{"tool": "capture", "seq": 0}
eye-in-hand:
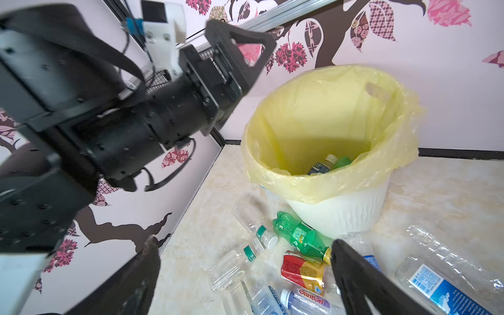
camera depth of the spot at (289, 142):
19.5 inches
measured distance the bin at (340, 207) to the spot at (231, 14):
19.2 inches
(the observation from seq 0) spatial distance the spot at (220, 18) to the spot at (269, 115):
11.2 inches
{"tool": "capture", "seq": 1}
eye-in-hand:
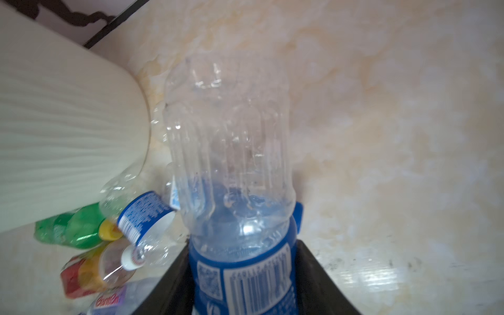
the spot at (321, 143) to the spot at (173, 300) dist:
7.2 inches
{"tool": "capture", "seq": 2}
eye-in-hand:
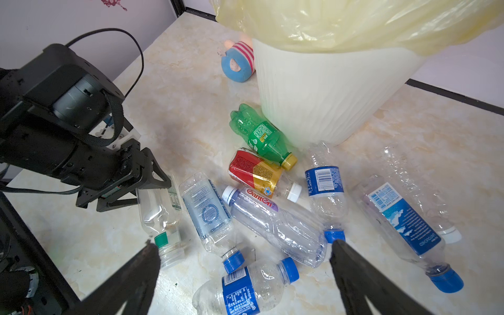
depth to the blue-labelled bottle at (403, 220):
10.1 inches
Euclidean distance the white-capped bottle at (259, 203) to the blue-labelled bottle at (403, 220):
8.3 inches
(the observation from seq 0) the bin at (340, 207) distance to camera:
11.8 inches
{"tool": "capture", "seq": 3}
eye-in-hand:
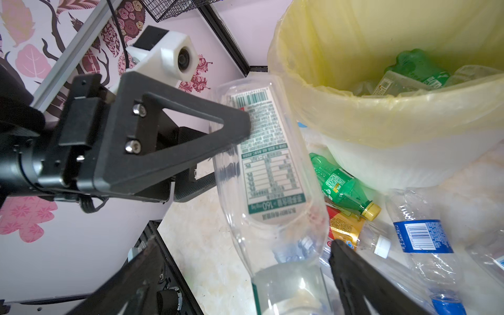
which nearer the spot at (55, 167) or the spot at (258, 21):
The spot at (55, 167)
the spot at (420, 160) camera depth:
7.8 inches
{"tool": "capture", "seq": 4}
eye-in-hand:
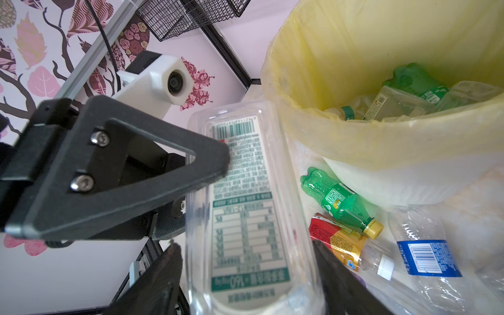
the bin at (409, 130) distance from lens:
4.5 inches
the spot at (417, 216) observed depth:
10.8 inches
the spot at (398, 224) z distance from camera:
11.2 inches
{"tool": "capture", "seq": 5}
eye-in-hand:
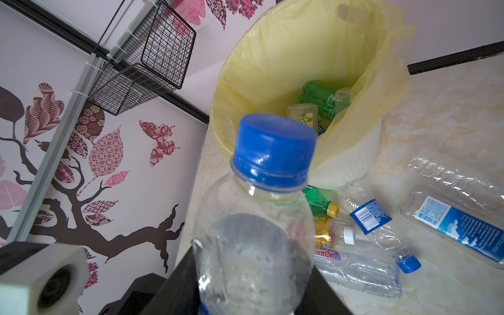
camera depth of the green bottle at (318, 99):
15.4 inches
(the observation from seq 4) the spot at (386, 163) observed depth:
5.7 inches
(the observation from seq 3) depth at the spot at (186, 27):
23.7 inches
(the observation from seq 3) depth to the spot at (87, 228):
22.7 inches
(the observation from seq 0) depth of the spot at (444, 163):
16.9 inches
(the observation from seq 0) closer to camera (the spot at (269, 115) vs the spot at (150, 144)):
The spot at (150, 144)
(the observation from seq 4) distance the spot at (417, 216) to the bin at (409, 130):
9.9 inches
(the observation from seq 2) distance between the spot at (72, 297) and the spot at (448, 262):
25.1 inches
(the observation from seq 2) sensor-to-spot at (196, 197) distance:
12.0 inches
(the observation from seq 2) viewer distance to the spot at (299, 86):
8.6 inches
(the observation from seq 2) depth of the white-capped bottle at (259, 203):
11.7 inches
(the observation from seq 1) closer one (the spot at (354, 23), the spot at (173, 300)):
The spot at (173, 300)
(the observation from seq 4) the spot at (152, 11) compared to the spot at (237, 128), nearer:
The spot at (237, 128)
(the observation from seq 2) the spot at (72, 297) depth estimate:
12.6 inches
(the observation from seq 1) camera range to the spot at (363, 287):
7.2 inches
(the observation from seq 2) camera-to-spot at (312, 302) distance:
10.9 inches
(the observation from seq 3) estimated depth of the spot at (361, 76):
14.6 inches
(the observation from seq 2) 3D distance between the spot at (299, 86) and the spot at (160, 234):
12.0 inches
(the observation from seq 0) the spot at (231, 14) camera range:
17.9 inches
